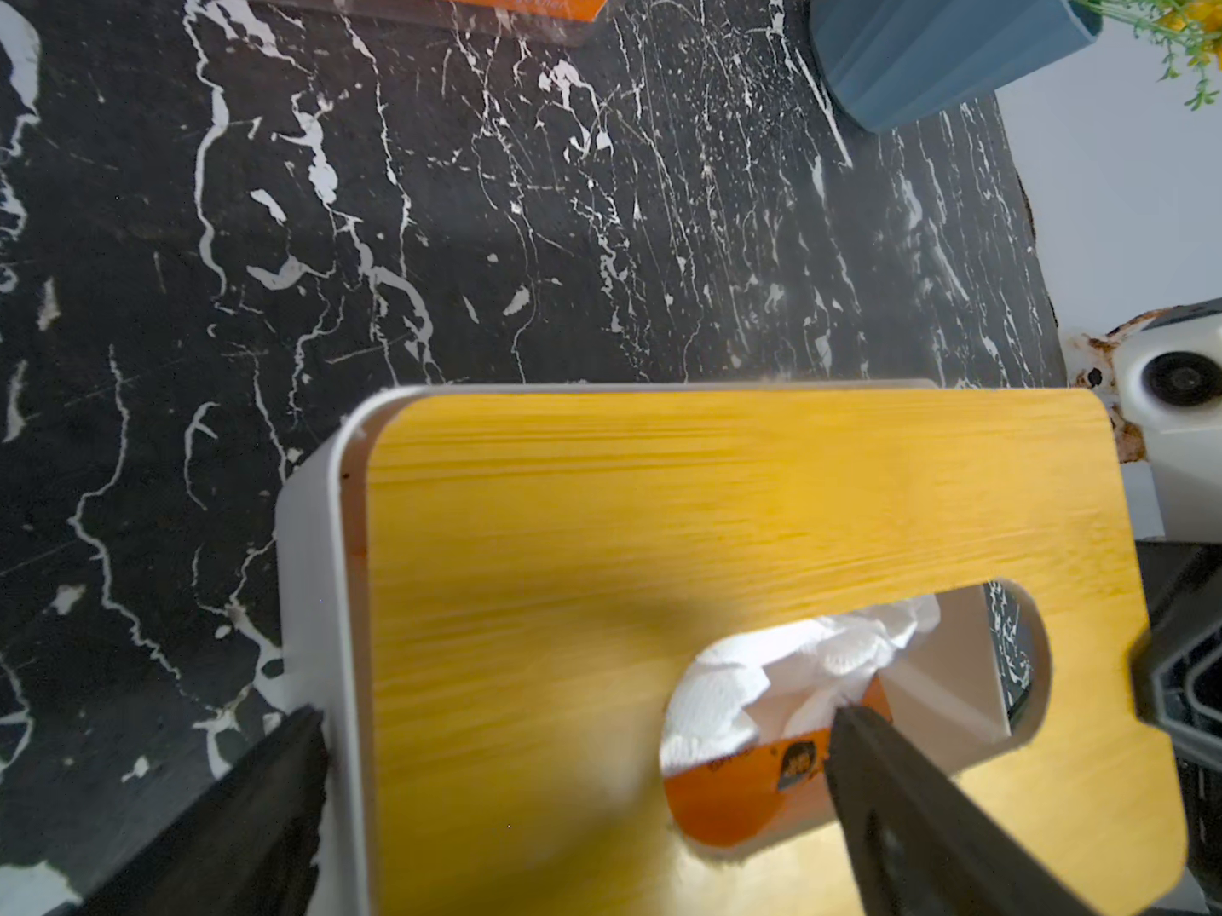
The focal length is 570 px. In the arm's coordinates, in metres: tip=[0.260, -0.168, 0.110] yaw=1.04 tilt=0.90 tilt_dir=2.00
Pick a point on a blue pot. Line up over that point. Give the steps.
Blue pot: at (943, 12)
Where the gripper would land: (588, 737)
Gap right in the image ≈ 0.248 m
Gap up in the image ≈ 0.298 m
Image right, in the arm's axes = (cos(yaw), sin(yaw)) = (cos(1.04), sin(1.04)) = (0.506, 0.862)
Image up, in the arm's axes = (-sin(yaw), cos(yaw)) = (-0.862, 0.506)
Move = gap right × image right + gap up × image up = 0.248 × (0.506, 0.862) + 0.298 × (-0.862, 0.506) = (-0.131, 0.365) m
Goal = tip + move = (0.260, -0.168) + (-0.131, 0.365) = (0.129, 0.197) m
Distance to move = √((-0.131)² + 0.365²) = 0.388 m
Lined up already (within 0.02 m)? 0.388 ≥ 0.02, so no
